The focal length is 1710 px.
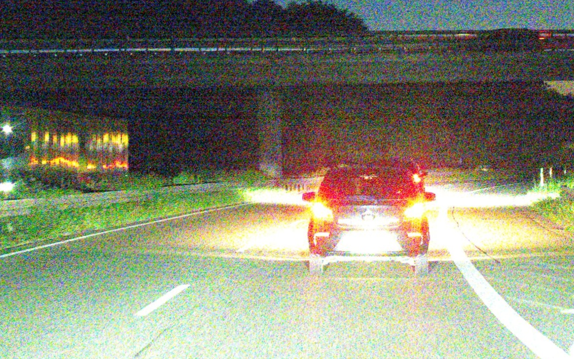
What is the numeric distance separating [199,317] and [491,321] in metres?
2.79

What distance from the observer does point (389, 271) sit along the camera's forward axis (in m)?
23.2

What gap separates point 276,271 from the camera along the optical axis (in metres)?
23.2

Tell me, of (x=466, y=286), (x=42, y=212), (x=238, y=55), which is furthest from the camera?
(x=238, y=55)

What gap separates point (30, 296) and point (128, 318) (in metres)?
2.92

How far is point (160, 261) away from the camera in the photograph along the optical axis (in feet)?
82.3

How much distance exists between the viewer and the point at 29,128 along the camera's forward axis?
64621mm

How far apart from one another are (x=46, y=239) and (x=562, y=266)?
1021 cm

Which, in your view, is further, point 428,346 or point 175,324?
point 175,324

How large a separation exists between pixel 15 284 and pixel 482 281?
573 centimetres

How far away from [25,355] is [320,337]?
2769 mm

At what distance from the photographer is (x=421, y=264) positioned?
2192 centimetres

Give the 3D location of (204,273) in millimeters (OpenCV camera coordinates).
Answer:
(-1083, 1232, 22580)

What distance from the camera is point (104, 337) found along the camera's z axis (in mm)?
14436

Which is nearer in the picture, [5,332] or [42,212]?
[5,332]

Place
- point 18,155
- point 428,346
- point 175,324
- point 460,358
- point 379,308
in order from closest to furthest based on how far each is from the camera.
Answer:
point 460,358 → point 428,346 → point 175,324 → point 379,308 → point 18,155

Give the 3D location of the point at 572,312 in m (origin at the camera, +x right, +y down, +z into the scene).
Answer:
(2.91, 1.35, 17.40)

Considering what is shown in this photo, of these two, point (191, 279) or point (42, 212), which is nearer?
point (191, 279)

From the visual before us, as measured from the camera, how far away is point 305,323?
15938mm

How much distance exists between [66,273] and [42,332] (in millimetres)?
7566

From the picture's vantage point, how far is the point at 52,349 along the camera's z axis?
13.6 meters

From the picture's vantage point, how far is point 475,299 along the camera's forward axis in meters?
18.8

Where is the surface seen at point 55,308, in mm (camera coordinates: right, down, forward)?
(-2330, 1286, 17264)
